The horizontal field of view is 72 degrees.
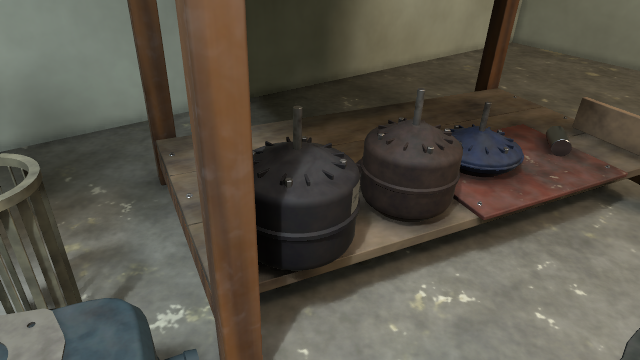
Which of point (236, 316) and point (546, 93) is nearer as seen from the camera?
point (236, 316)

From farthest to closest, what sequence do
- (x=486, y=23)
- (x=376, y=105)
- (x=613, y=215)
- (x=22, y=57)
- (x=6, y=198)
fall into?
1. (x=486, y=23)
2. (x=376, y=105)
3. (x=22, y=57)
4. (x=613, y=215)
5. (x=6, y=198)

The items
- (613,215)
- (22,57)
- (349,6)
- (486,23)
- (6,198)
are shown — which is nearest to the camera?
(6,198)

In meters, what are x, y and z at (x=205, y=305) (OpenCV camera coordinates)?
(-0.187, 0.205, 0.716)

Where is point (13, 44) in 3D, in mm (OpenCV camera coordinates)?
(-749, -331, 1071)

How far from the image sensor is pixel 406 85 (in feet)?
5.724

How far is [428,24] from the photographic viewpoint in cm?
198.5

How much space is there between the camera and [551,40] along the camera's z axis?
231.9 cm

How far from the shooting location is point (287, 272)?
0.616m

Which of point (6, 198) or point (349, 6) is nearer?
point (6, 198)

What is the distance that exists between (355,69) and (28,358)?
5.241 feet

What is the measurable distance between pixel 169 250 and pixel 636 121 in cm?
102.9

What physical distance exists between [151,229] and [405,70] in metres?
1.390

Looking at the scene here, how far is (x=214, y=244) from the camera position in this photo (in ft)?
1.534

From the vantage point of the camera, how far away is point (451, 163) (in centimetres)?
66.8

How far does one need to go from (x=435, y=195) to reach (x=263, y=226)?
283 millimetres

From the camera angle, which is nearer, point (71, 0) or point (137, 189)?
point (137, 189)

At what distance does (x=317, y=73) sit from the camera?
170.3 cm

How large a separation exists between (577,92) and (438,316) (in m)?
1.439

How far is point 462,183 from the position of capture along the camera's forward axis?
0.829 metres

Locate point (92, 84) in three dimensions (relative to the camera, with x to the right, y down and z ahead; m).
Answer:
(-0.633, -0.266, 1.219)

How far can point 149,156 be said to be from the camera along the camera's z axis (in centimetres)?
115.5

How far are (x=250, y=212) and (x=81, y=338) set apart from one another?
207 mm
